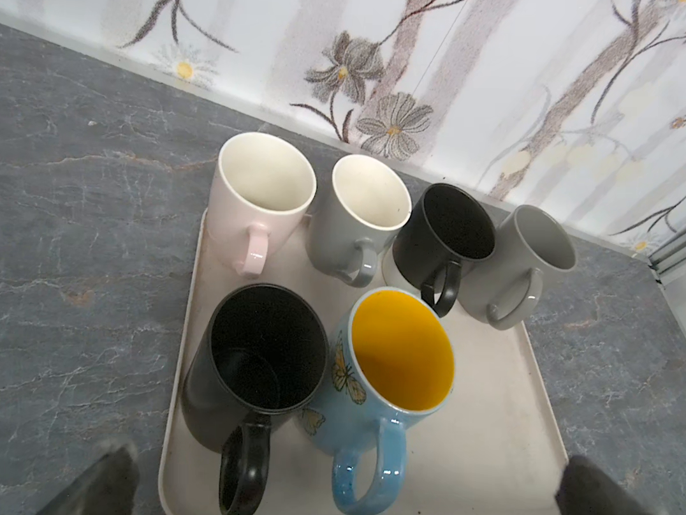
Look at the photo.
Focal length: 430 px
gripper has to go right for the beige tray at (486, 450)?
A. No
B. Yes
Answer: B.
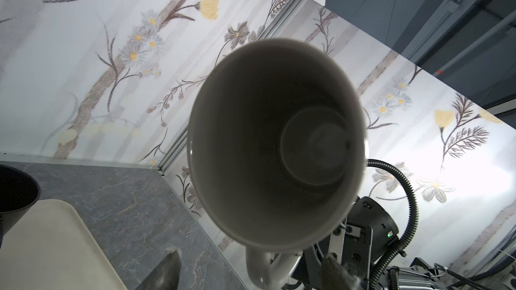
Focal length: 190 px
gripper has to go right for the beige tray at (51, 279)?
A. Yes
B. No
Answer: B.
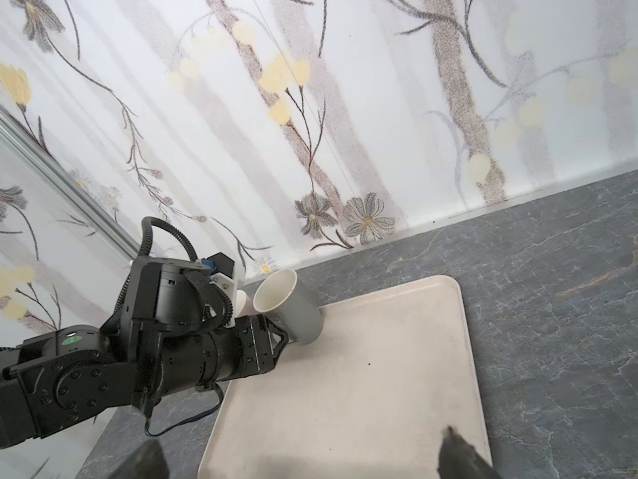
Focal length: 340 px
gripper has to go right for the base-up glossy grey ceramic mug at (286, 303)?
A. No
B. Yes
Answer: A.
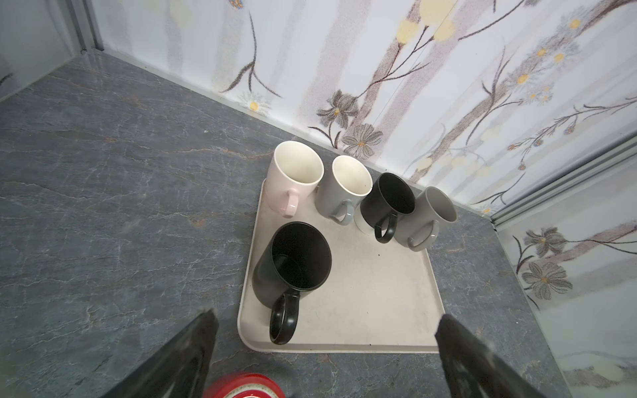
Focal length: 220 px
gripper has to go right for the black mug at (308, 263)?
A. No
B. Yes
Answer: A.
